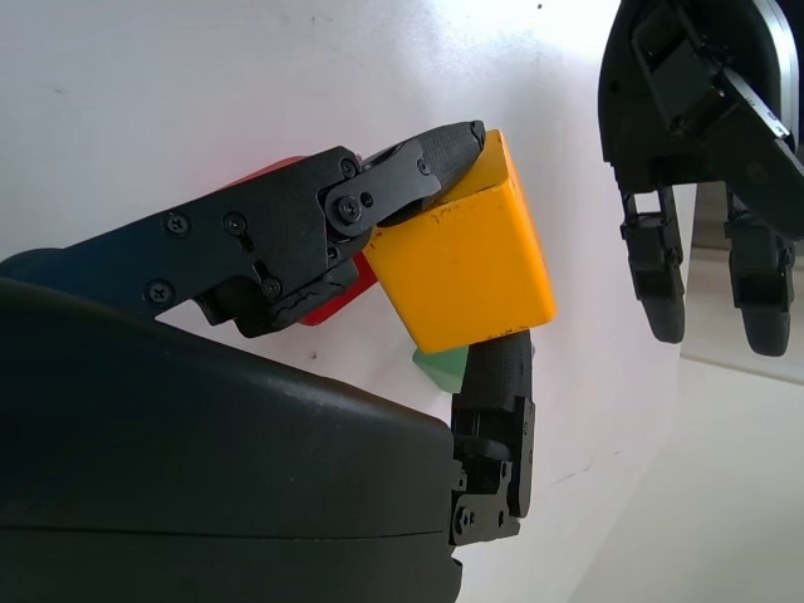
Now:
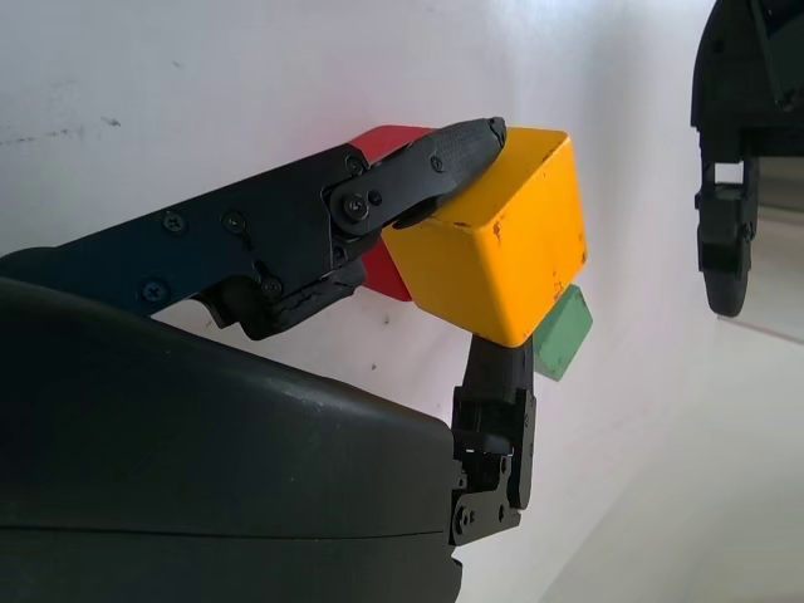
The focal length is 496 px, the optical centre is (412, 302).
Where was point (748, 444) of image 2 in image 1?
[720, 480]
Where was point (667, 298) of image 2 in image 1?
[618, 333]
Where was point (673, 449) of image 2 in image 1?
[648, 491]
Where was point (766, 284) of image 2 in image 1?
[719, 321]
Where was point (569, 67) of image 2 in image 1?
[487, 108]
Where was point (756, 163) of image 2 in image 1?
[670, 192]
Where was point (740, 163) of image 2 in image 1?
[655, 192]
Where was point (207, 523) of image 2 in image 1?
on the gripper
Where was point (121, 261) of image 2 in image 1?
on the gripper
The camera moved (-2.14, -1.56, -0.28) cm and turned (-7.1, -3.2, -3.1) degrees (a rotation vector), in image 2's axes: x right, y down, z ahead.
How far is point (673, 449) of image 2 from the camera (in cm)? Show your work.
In image 1: (648, 491)
Lens distortion: small
With the camera's turn undone = (648, 491) rotated by (7.1, 3.2, 3.1) degrees = (664, 440)
Shift in x = 664 − 673 = -9 px, too small to triangulate
Depth ≈ 97.0 cm
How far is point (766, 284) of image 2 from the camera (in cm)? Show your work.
In image 1: (719, 321)
Lens distortion: small
With the camera's turn undone = (719, 321) rotated by (7.1, 3.2, 3.1) degrees = (759, 277)
Shift in x = 759 − 766 = -7 px, too small to triangulate
Depth ≈ 117.2 cm
